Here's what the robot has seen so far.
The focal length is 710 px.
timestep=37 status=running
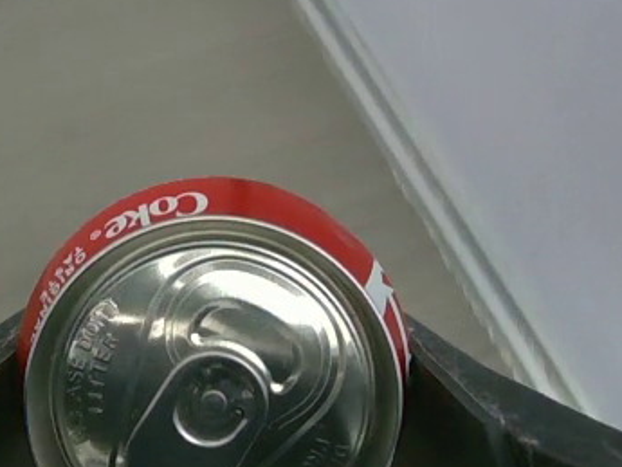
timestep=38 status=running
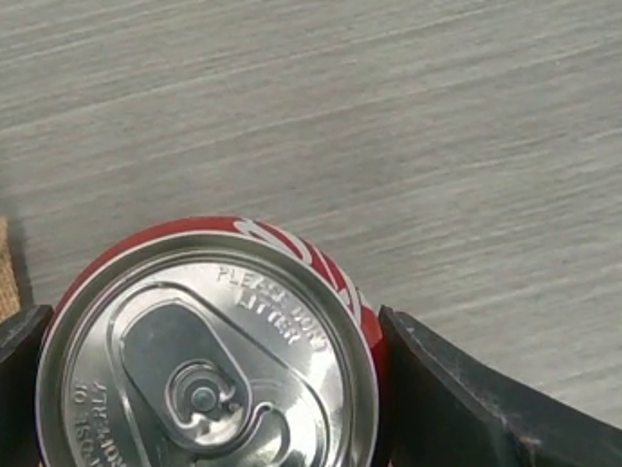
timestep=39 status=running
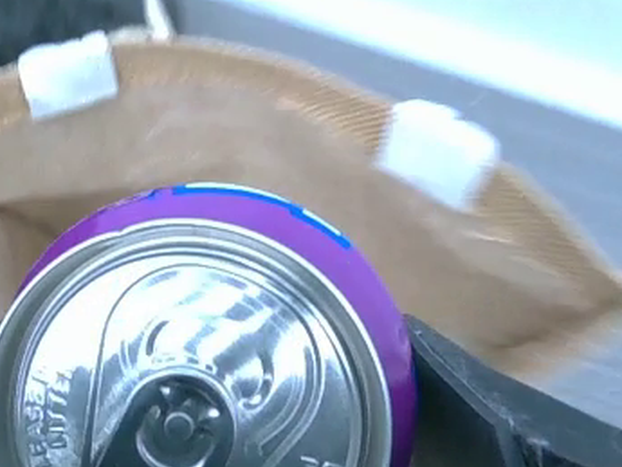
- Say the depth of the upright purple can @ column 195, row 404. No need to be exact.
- Close to 93 mm.
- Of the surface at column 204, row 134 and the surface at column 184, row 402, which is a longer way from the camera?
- The surface at column 204, row 134 is further away.
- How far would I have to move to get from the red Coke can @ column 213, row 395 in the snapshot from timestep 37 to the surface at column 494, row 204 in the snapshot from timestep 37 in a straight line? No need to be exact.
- Somewhere around 421 mm.
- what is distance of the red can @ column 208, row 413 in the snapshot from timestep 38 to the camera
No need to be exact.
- Somewhere near 108 mm.
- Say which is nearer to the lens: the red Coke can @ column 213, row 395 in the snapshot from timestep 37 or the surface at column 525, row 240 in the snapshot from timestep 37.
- Pretty sure it's the red Coke can @ column 213, row 395 in the snapshot from timestep 37.
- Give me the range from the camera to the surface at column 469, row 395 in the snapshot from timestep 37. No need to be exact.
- Maybe 101 mm.
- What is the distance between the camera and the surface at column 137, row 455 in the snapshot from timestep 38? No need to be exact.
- 108 mm or so.
